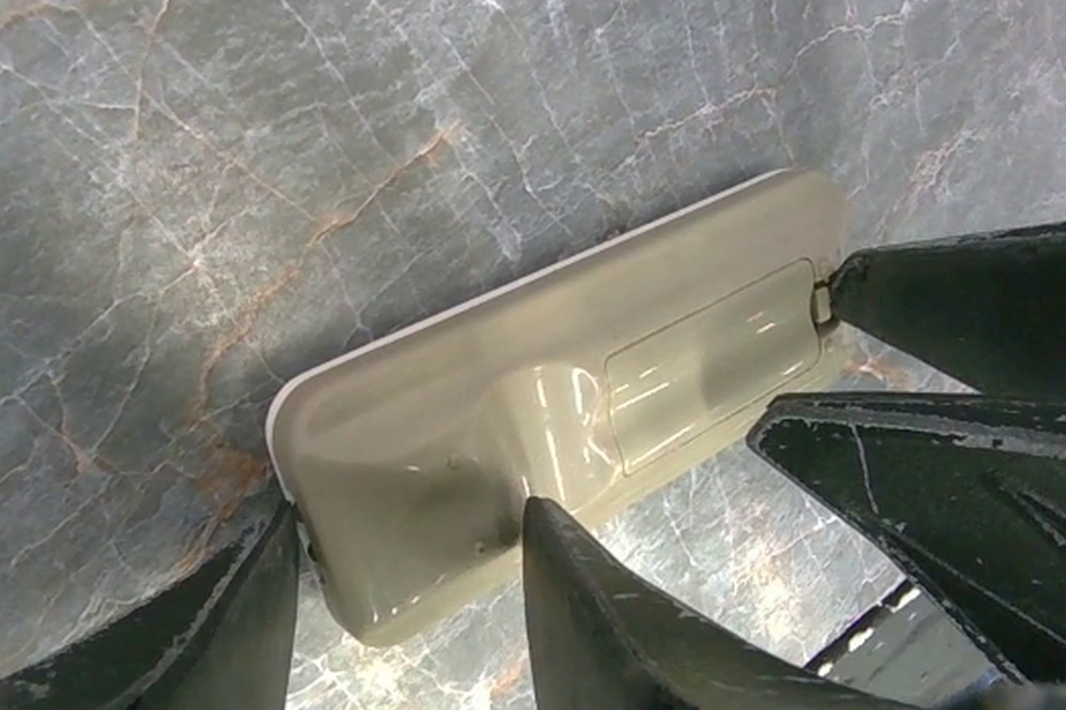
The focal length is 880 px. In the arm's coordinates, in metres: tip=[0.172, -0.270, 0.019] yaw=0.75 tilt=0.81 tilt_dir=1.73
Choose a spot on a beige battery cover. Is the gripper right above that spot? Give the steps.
Beige battery cover: pixel (564, 389)
Going straight down, the gripper lands at: (407, 521)
Gap right in the image ≈ 0.026 m
Gap up in the image ≈ 0.021 m
Image right, in the arm's axes = (cos(yaw), sin(yaw)) = (cos(0.75), sin(0.75)) = (0.732, 0.682)
Image up, in the arm's axes = (-sin(yaw), cos(yaw)) = (-0.682, 0.732)
Move = gap right × image right + gap up × image up = 0.026 × (0.732, 0.682) + 0.021 × (-0.682, 0.732) = (0.005, 0.033) m
New position = tip + move = (0.172, -0.270) + (0.005, 0.033) = (0.177, -0.237) m
Distance to move = √(0.005² + 0.033²) = 0.033 m
Lined up (within 0.02 m)? 0.033 ≥ 0.02, so no
